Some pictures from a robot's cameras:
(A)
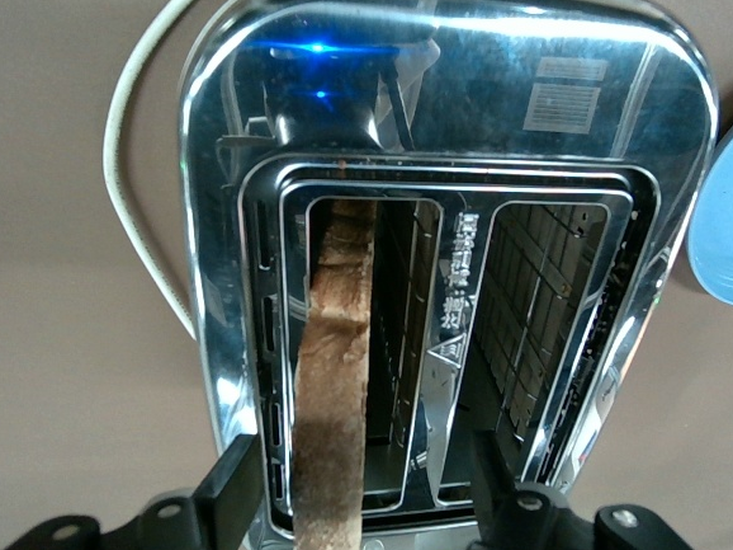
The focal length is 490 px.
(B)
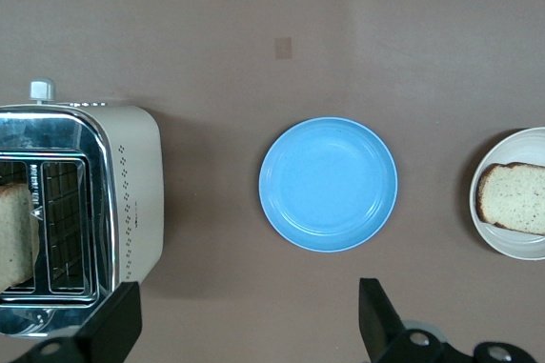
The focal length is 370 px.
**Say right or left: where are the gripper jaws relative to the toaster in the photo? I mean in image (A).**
Left

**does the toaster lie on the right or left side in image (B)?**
Left

